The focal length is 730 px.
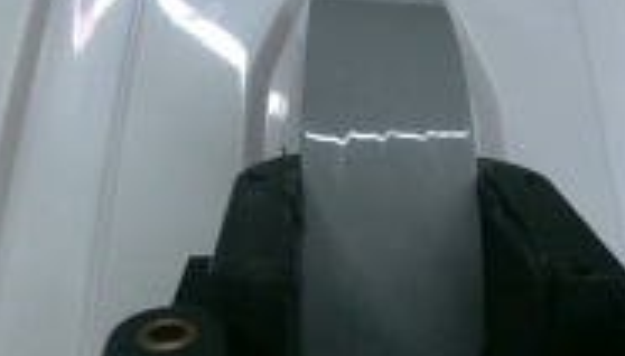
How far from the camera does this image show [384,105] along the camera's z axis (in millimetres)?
111

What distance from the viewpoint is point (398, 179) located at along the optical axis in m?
0.101

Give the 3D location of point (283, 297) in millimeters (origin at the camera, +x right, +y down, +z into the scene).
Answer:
(-3, 12, 75)

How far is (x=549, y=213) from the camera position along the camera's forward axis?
9.0cm

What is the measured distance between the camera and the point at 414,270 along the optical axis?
0.097 m

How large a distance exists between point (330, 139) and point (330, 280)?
2.0cm

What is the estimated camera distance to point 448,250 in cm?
9.8

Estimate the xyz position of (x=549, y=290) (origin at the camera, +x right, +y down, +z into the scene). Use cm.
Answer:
(2.5, 1.2, 7.6)

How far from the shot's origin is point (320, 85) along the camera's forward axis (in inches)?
4.50

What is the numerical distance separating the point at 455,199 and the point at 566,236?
0.066 feet

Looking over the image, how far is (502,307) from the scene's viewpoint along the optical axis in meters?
0.089

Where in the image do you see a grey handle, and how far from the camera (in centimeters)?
(384, 102), 11.1 centimeters

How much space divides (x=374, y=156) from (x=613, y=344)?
1.58 inches

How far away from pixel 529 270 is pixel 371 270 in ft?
0.075

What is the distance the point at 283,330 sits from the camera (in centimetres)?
7.5
